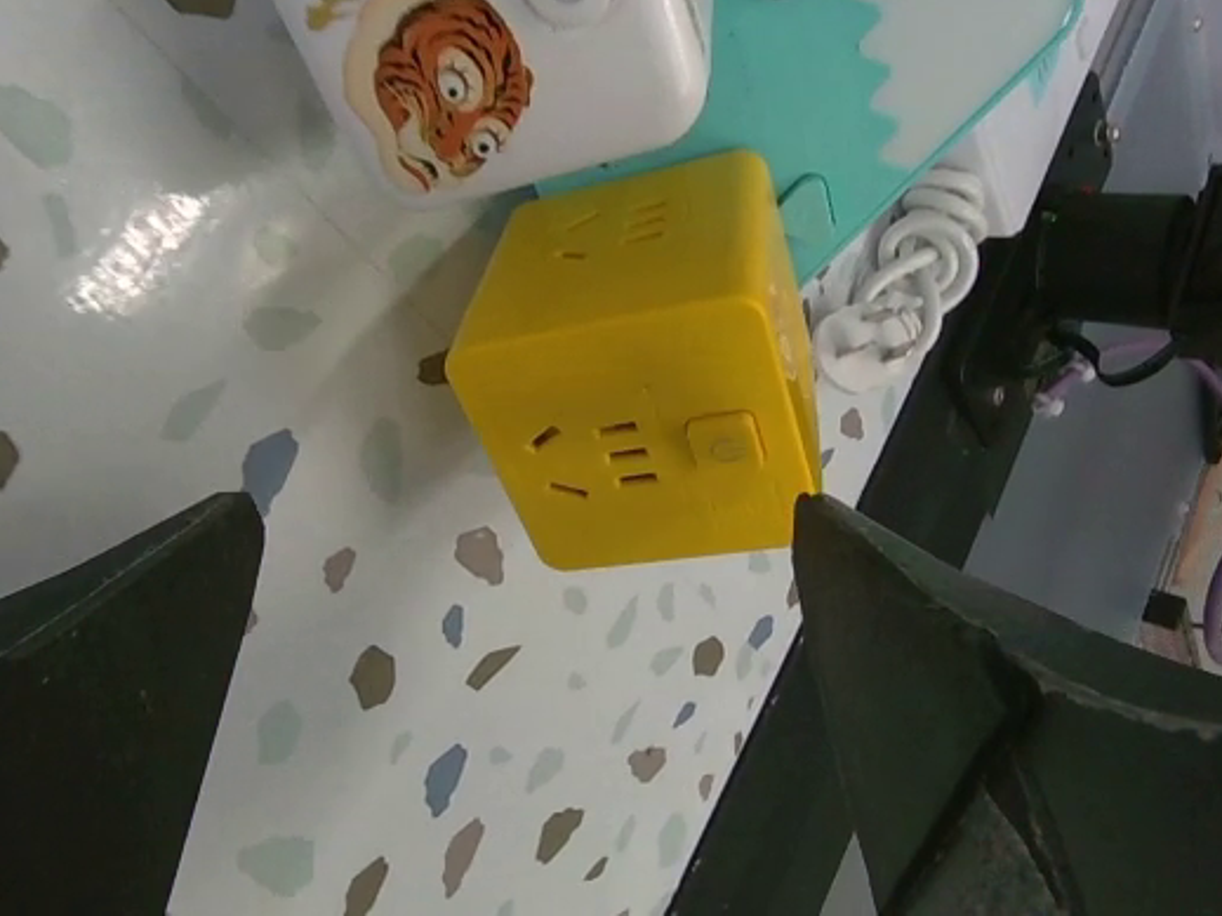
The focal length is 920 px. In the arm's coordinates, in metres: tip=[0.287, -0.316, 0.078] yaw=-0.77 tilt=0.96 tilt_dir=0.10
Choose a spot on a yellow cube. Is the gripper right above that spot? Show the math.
Yellow cube: pixel (634, 380)
Going straight down, the gripper lands at: (320, 433)
Gap right in the image ≈ 0.022 m
Gap up in the image ≈ 0.019 m
Image right, in the arm's axes = (cos(yaw), sin(yaw)) = (cos(-0.77), sin(-0.77)) = (0.718, -0.696)
Image up, in the arm's axes = (-sin(yaw), cos(yaw)) = (0.696, 0.718)
Move = gap right × image right + gap up × image up = 0.022 × (0.718, -0.696) + 0.019 × (0.696, 0.718) = (0.029, -0.002) m
Target = tip + move = (0.287, -0.316) + (0.029, -0.002) = (0.316, -0.318) m
Distance to move = √(0.029² + (-0.002)²) = 0.029 m
Lined up (within 0.02 m)? 0.029 ≥ 0.02, so no
